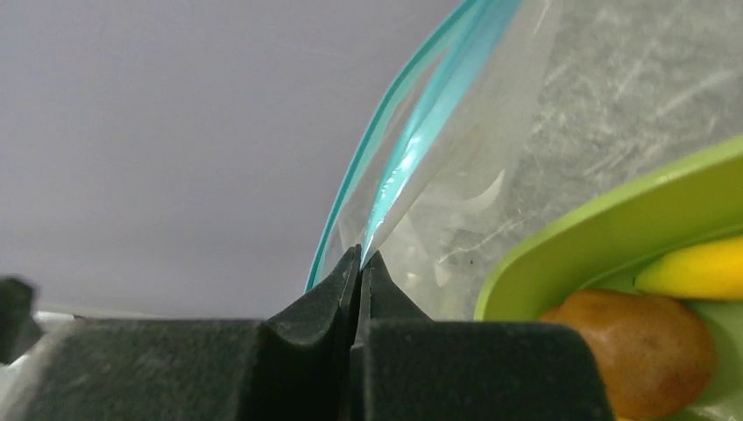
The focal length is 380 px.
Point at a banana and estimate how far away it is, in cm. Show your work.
Pixel: (692, 267)
Edge pixels: (689, 247), (689, 297)
Span in pixels = 297 - 247 = 50 px
Real span ≈ 2.7 cm
Depth = focal length · real span / span in pixels = 380 · 2.7 / 50 = 20.5 cm
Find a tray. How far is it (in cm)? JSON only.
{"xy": [613, 224], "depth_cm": 20.4}
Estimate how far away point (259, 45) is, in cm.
43.0
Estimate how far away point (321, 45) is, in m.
0.448
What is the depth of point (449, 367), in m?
0.031
